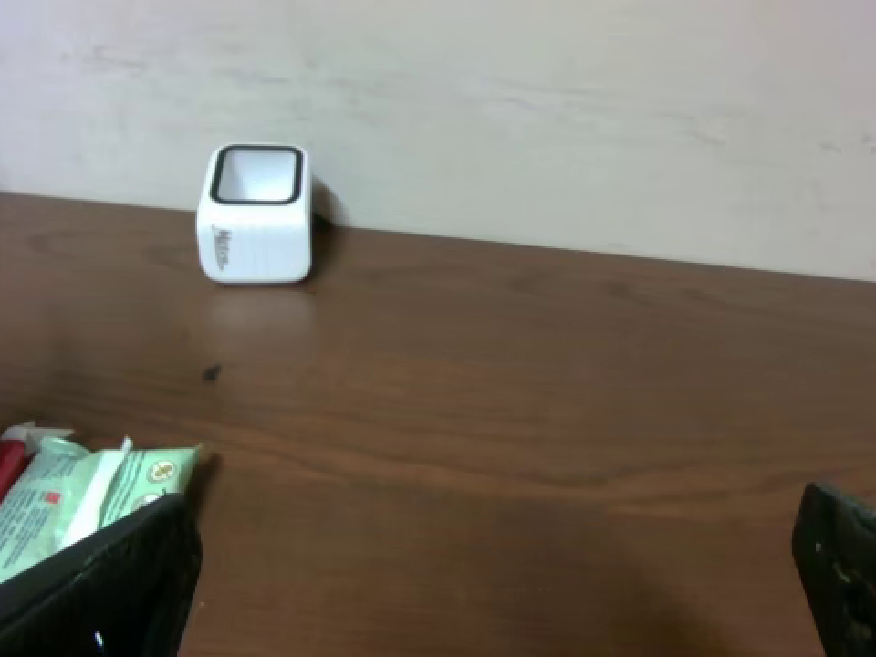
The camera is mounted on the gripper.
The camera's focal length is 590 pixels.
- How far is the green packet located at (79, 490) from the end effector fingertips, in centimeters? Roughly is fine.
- 26 centimeters
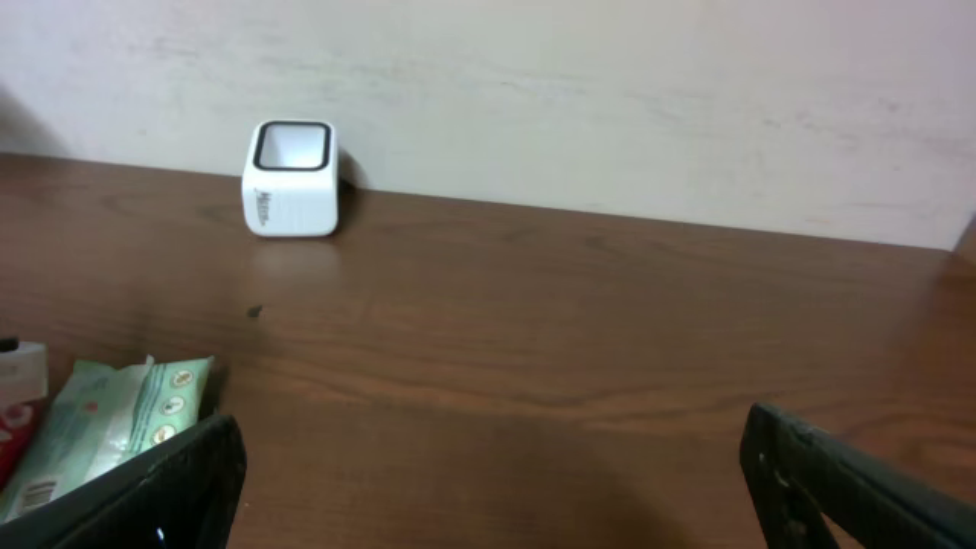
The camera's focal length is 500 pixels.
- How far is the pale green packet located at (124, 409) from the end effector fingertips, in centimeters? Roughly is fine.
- 26 centimeters
